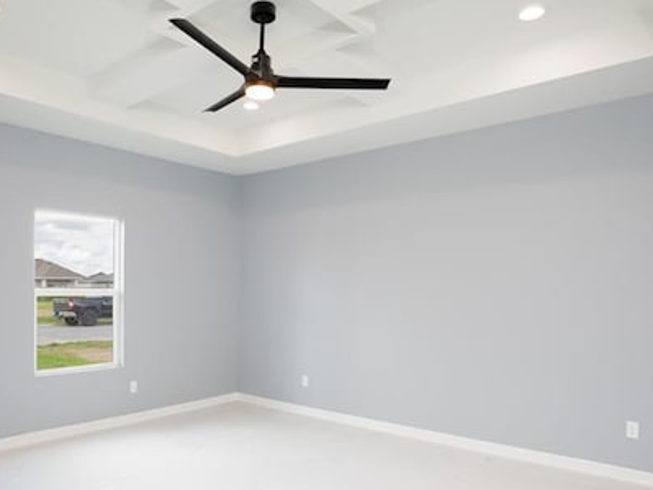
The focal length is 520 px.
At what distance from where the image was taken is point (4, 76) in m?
3.55

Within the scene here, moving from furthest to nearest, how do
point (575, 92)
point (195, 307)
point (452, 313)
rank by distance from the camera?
point (195, 307)
point (452, 313)
point (575, 92)

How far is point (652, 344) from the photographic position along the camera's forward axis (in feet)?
12.7

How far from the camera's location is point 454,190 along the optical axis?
15.8 ft

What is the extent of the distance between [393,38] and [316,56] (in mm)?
507

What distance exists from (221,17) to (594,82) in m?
2.51

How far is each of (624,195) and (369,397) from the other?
9.01ft

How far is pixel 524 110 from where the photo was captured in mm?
4279

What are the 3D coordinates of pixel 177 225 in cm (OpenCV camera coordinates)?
(-166, -21, 557)

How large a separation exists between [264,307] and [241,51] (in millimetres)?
3314

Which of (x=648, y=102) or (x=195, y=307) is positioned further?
(x=195, y=307)

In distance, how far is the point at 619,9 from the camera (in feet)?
10.8

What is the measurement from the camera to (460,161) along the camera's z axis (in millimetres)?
4785

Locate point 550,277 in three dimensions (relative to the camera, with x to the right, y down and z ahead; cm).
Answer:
(175, 27, 429)

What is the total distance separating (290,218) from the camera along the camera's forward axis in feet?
19.3

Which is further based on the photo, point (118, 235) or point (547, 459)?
point (118, 235)

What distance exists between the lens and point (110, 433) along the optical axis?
452 centimetres

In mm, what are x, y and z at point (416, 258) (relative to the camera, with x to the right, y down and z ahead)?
(824, 136, 4970)

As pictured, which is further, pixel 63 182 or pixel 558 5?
pixel 63 182

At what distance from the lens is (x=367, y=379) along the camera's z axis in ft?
16.8

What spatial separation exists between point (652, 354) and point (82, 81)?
4.72 metres

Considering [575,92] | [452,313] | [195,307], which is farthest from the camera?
[195,307]

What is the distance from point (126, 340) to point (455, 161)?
3585 mm
